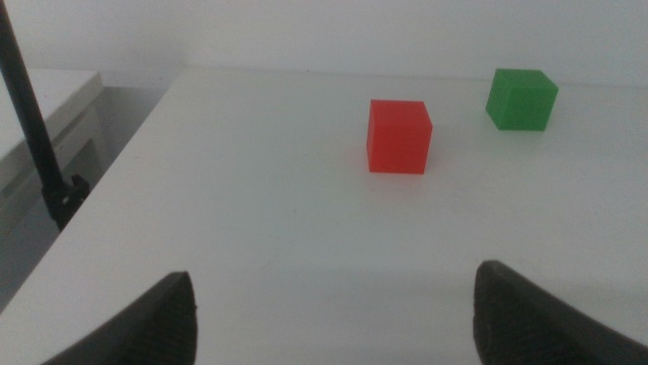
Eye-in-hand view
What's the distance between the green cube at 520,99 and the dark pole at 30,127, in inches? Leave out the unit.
19.2

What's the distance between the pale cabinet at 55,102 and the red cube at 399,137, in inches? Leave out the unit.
16.2

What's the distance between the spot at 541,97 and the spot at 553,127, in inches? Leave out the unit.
2.1

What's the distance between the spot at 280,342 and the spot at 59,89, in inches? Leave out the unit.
18.7

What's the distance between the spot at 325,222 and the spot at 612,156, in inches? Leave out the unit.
12.2

